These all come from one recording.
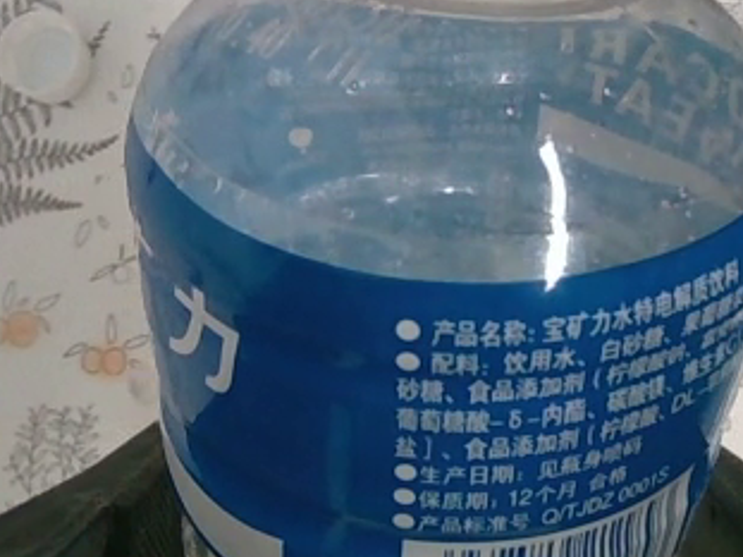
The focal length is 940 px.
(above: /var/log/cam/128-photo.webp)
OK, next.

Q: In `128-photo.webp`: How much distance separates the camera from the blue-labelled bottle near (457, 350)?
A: ~6.8 cm
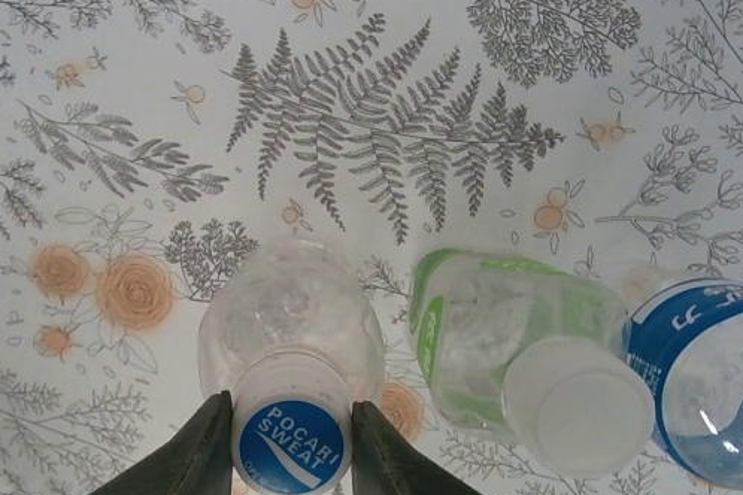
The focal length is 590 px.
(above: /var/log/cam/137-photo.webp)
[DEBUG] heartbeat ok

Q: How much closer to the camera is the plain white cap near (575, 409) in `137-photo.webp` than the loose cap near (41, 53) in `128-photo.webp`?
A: 20.3 cm
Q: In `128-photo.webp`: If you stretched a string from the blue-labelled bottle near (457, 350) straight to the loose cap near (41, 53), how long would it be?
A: ~32.6 cm
